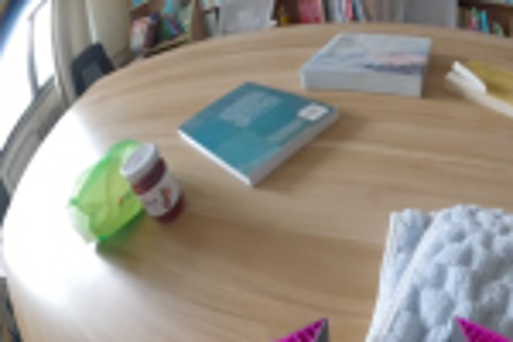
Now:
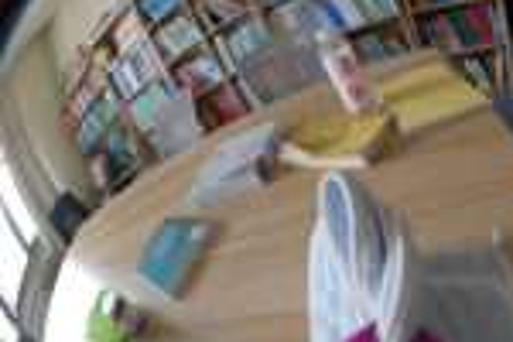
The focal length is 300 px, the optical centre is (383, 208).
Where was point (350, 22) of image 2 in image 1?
out of view
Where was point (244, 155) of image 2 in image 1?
[393, 55]
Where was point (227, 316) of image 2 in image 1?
[375, 241]
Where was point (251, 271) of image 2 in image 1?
[417, 191]
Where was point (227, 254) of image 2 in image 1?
[368, 156]
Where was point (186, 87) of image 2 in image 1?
out of view
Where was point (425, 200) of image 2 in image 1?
out of view
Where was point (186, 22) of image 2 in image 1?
out of view
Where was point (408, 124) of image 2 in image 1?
out of view
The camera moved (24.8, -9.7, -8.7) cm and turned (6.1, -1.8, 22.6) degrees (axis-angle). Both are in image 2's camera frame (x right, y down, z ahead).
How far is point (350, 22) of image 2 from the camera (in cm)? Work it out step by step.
Same point in image 1: out of view, so can't triangulate
Depth: about 152.4 cm
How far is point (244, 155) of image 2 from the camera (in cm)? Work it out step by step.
Same point in image 1: (393, 55)
Lens distortion: too large to triangulate
Depth: about 60.6 cm
